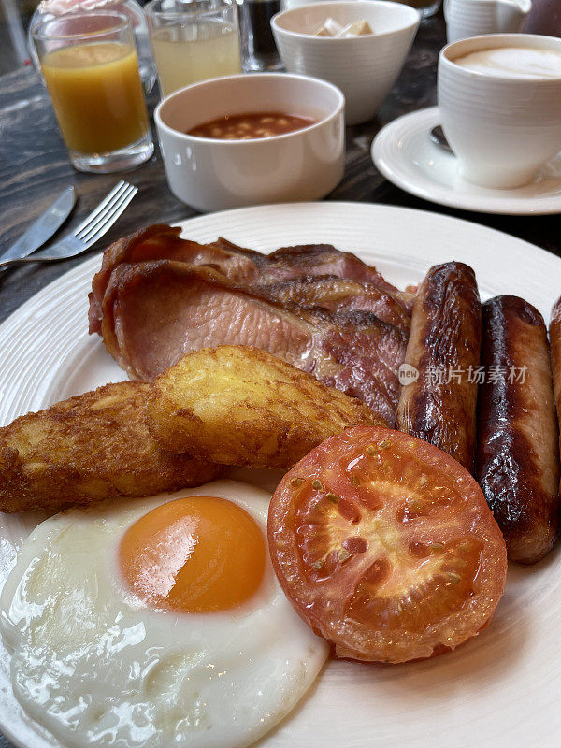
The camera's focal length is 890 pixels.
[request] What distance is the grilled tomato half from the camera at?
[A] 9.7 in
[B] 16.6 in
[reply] A
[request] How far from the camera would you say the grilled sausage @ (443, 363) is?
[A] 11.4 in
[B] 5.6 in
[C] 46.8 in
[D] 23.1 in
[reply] A
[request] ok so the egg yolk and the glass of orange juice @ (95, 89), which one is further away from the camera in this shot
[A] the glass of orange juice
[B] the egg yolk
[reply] A
